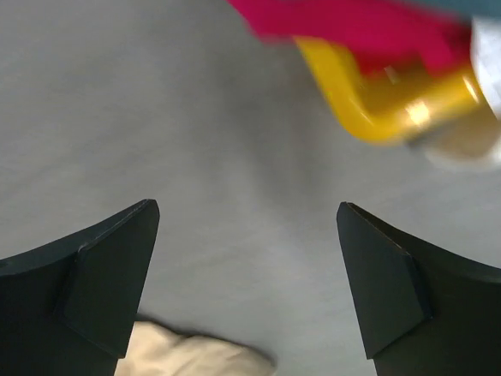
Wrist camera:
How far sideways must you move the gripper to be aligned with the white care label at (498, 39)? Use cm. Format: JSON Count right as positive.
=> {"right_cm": 8.9}
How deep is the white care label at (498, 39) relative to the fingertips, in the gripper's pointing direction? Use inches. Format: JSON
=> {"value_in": 1.1}
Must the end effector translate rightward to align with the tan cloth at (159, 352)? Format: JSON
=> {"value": false}
